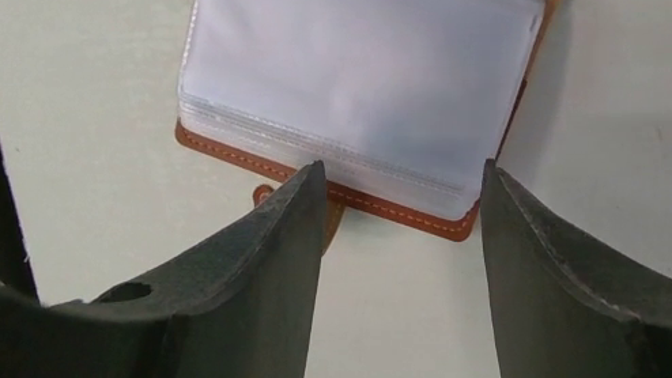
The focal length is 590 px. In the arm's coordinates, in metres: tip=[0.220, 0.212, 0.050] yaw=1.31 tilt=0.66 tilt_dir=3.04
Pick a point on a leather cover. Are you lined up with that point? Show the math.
Leather cover: pixel (376, 205)
Where the gripper would land if lowered straight down: (410, 151)
Gap right in the image ≈ -0.012 m
Gap up in the image ≈ -0.022 m
Image right, in the arm's axes = (cos(yaw), sin(yaw)) = (cos(1.31), sin(1.31)) = (0.258, 0.966)
Image up, in the arm's axes = (-sin(yaw), cos(yaw)) = (-0.966, 0.258)
Move = gap right · image right + gap up · image up = -0.012 · (0.258, 0.966) + (-0.022) · (-0.966, 0.258) = (0.018, -0.017) m
Goal = tip + move = (0.220, 0.212) + (0.018, -0.017) = (0.238, 0.195) m
Length of the move = √(0.018² + (-0.017)²) = 0.025 m
Lined up (within 0.02 m)? 0.025 ≥ 0.02, so no
